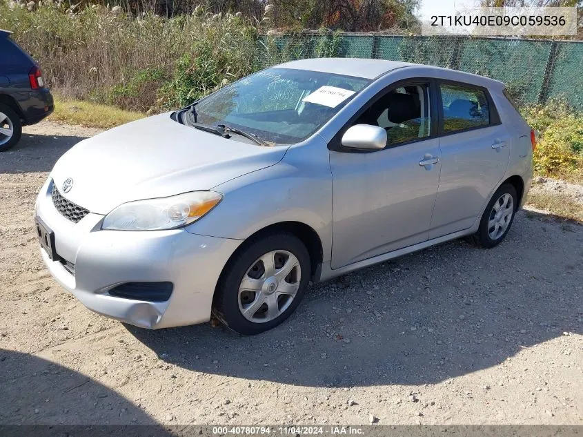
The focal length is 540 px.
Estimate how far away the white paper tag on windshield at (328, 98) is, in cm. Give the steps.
Endpoints: (302, 100), (354, 91)
Physical size ≈ 39.0 cm
Size in pixels = √((354 − 302)² + (100 − 91)²) = 53 px
Distance from the camera = focal length × physical size / size in pixels = 540 × 39.0 / 53 = 397.4 cm
